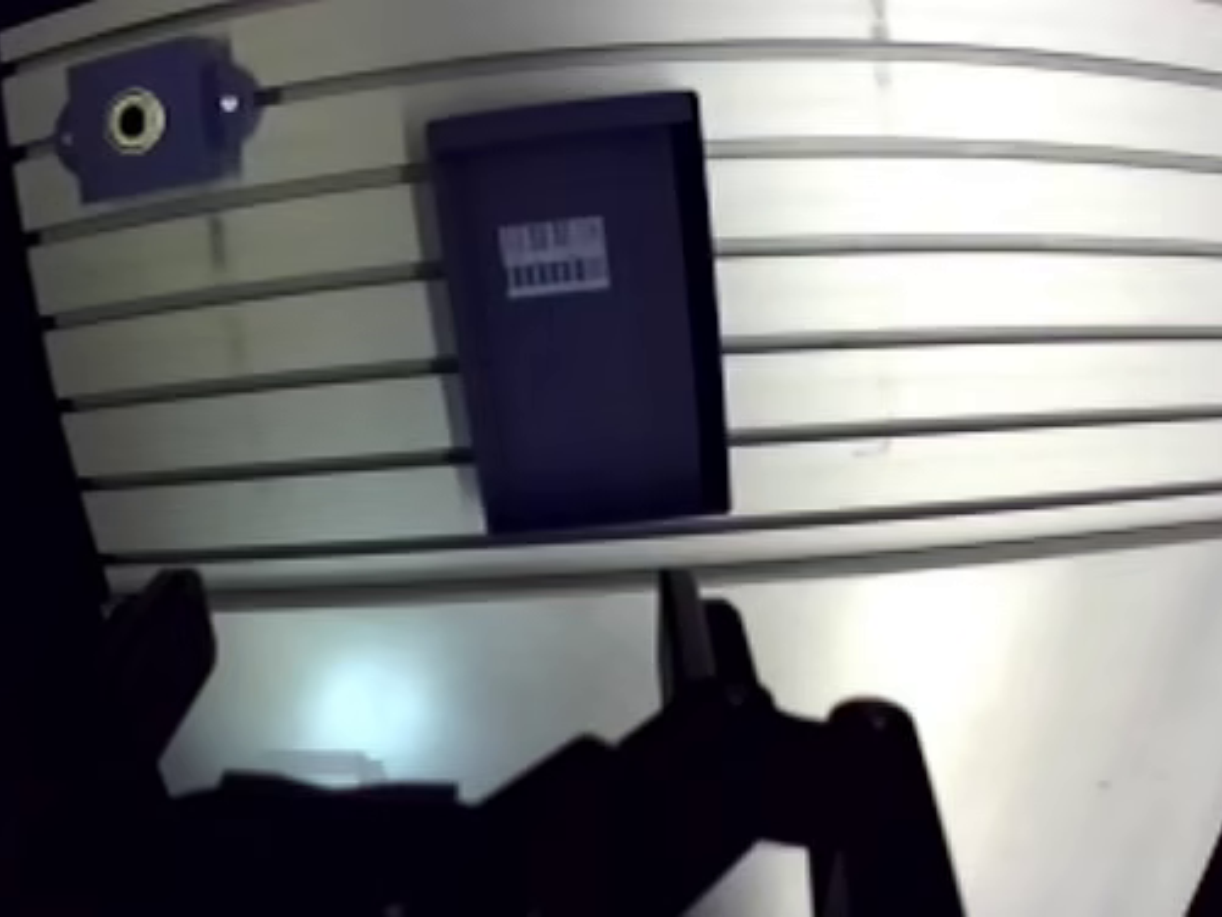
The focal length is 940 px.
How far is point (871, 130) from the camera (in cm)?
42.7
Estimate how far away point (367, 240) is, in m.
0.450
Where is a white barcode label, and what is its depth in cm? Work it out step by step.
Position in the image: (557, 259)
Endpoints: (504, 264), (605, 251)
Span in the image = √((605 − 504)² + (264 − 251)²) = 102 px
Actual span ≈ 5.0 cm
Depth = focal length × actual span ÷ span in the image = 940 × 5.0 ÷ 102 = 46.1 cm
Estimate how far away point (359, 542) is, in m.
0.517
